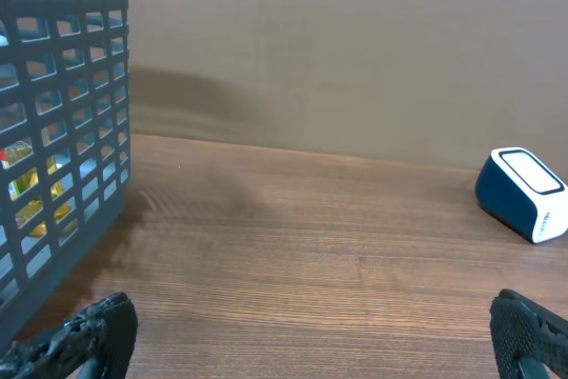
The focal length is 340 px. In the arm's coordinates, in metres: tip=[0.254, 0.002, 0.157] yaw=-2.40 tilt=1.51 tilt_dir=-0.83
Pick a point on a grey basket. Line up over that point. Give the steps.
Grey basket: pixel (57, 74)
Spot straight below the gripper: below the picture
Error right in the picture: about -0.180 m
Error up in the picture: about 0.175 m
Picture right, in the arm's axes = (cos(yaw), sin(yaw)) = (cos(-2.40), sin(-2.40)) = (-0.737, -0.675)
Picture up, in the arm's axes = (-sin(yaw), cos(yaw)) = (0.675, -0.737)
Move = error right * picture right + error up * picture up = -0.180 * (-0.737, -0.675) + 0.175 * (0.675, -0.737) = (0.251, -0.007) m
Goal = tip + move = (0.254, 0.002) + (0.251, -0.007) = (0.505, -0.005) m
Length of the move = sqrt(0.251^2 + (-0.007)^2) = 0.251 m
Lined up already (within 0.02 m)? 0.251 >= 0.02, so no
